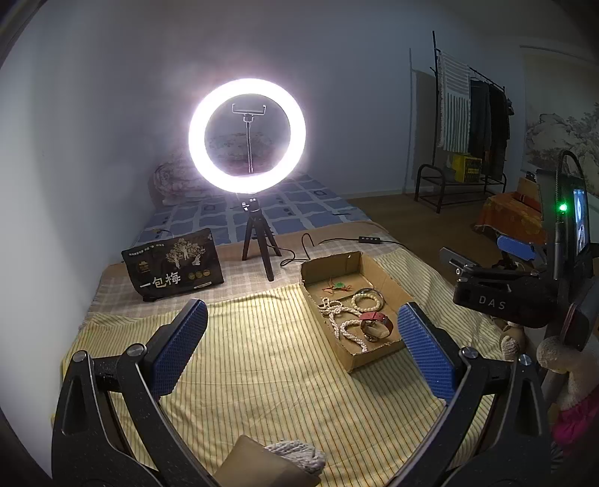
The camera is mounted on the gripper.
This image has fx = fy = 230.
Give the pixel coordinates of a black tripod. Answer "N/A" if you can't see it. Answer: column 261, row 238
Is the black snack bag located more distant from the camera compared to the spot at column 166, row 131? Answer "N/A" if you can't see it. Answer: No.
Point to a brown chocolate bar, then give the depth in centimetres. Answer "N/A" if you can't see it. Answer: N/A
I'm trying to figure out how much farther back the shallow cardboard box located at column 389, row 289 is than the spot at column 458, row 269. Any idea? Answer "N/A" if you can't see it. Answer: 29.8 centimetres.
